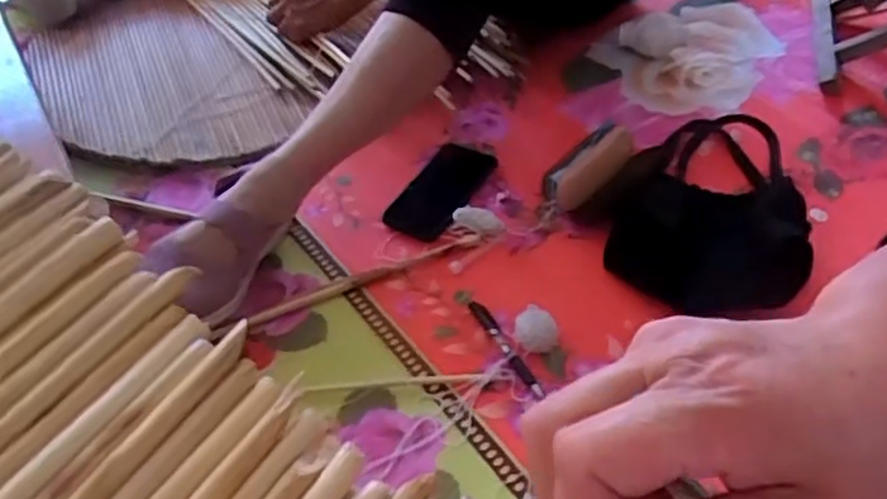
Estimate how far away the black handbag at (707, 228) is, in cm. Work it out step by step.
Opposite edges: (603, 248), (813, 248)
True size parallel to the image plane: about 25.0 cm
Size in pixels = 813 - 603 = 210 px
Focal length: about 790 px
Depth = focal length * true size / size in pixels = 790 * 25.0 / 210 = 94.0 cm
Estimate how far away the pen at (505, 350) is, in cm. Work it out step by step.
Opposite edges: (471, 300), (541, 399)
True size parallel to the image plane: about 12.6 cm
Size in pixels = sqrt((541 - 471)^2 + (399 - 300)^2) = 121 px
Depth = focal length * true size / size in pixels = 790 * 12.6 / 121 = 82.3 cm
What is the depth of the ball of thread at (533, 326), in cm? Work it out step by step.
Opposite edges: (536, 305), (536, 354)
True size parallel to the image plane: about 5.1 cm
Size in pixels = 354 - 305 = 49 px
Depth = focal length * true size / size in pixels = 790 * 5.1 / 49 = 82.2 cm
